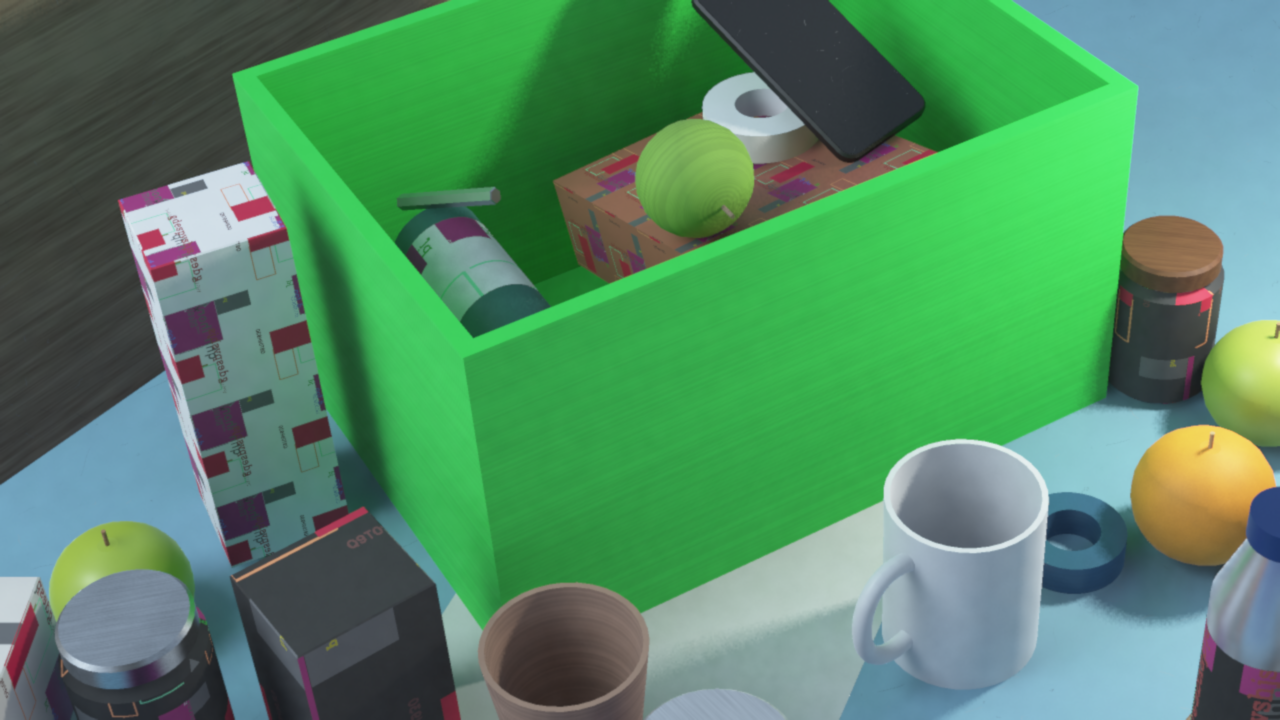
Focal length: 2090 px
How far off is pixel (822,48) from whoever took this picture, in inches? Tell me briefly. Answer: 47.9 inches or so.
How far apart are the jar seen at (1165,308) and the mug seen at (953,590) in real space, point to point, in inches? Tell me briefly. Answer: Straight line: 10.0 inches.
Depth estimate for pixel (1223,475), please. Give it in inches. Tell me briefly. Answer: Roughly 43.3 inches.
what depth is the mug seen at (953,590) at
Give it in inches. Tell me briefly. Answer: Close to 41.0 inches.
What is the true 3D distance from pixel (588,446) to pixel (774,390), in inches? Tell me briefly. Answer: That's roughly 4.4 inches.
How far is pixel (1223,475) located from pixel (383,378), in inches? Tell me briefly. Answer: Roughly 17.7 inches in a straight line.
Report the depth value at pixel (588,446). Give it in inches. Tell me briefly. Answer: 41.3 inches, roughly.
Estimate how far from the lens the jar seen at (1165,308) is. Give it in inches. Tell me briefly. Answer: 46.9 inches, roughly.
